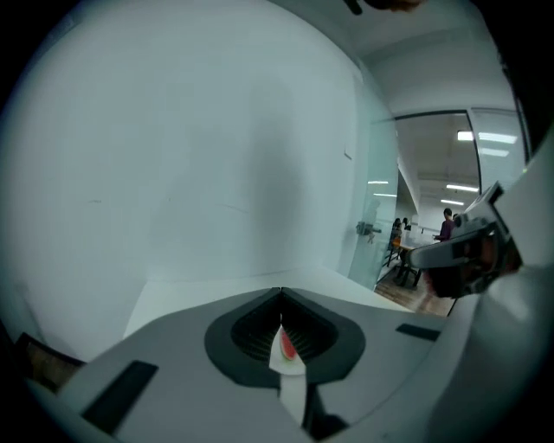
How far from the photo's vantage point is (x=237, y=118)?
34.6cm

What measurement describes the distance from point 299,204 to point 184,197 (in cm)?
40.8

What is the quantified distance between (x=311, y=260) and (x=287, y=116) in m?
0.64

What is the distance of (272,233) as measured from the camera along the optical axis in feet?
1.59

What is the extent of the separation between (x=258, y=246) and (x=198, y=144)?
0.38 meters

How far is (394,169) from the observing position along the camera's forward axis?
0.92 m

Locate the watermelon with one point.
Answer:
(285, 347)

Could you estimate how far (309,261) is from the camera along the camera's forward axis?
2.006ft

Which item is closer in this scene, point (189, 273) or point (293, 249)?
point (189, 273)

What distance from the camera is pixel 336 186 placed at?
618mm

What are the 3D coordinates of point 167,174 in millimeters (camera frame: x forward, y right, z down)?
(287, -308, -133)

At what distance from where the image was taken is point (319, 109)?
0.49 m

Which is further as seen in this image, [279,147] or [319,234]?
[319,234]

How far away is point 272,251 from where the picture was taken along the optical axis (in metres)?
0.50

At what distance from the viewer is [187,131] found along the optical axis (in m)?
0.29

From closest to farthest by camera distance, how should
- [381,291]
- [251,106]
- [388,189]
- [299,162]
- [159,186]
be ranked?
[159,186] → [251,106] → [299,162] → [388,189] → [381,291]

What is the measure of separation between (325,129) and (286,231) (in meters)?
0.52

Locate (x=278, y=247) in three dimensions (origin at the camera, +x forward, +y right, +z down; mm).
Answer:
(510, 0, 103)
